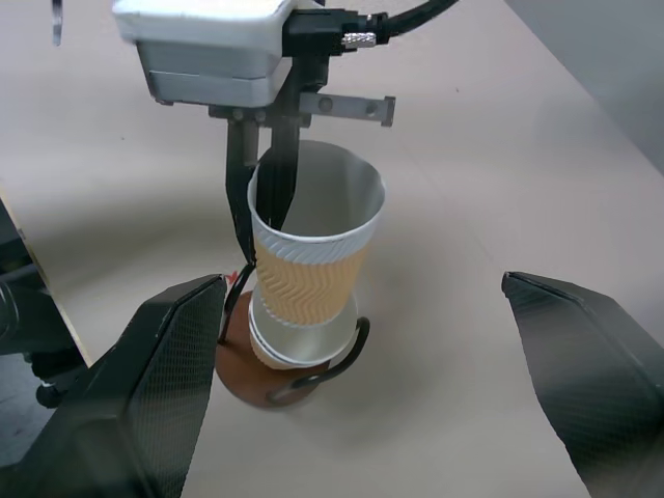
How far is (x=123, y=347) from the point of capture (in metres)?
0.065

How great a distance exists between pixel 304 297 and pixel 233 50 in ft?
0.421

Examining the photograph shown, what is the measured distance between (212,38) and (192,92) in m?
0.022

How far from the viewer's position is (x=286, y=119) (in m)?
0.176

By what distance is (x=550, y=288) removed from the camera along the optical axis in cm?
8.4

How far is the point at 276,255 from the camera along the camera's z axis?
7.53 inches

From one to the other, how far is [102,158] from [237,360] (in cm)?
22.1

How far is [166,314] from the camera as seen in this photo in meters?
0.072

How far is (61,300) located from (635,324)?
361 millimetres

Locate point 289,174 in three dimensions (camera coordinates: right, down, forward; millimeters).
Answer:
(-18, -36, 200)

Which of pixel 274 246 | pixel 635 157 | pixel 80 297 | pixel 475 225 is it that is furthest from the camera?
pixel 635 157

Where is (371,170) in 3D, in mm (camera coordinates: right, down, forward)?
(22, -38, 201)

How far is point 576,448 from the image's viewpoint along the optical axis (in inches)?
2.92

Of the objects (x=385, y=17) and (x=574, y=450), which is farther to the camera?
(x=385, y=17)

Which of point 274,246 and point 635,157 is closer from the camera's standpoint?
point 274,246

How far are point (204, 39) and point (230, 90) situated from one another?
0.018m

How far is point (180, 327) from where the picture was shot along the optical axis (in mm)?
74

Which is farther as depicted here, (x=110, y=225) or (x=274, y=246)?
(x=110, y=225)

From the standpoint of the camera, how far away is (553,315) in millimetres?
81

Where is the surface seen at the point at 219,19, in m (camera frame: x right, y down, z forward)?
(-0.028, -0.061, 0.108)

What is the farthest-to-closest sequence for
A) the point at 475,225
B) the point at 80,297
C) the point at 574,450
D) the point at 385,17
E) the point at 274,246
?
the point at 475,225, the point at 80,297, the point at 274,246, the point at 385,17, the point at 574,450

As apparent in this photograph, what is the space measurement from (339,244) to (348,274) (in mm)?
33

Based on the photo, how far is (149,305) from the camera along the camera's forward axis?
0.248ft
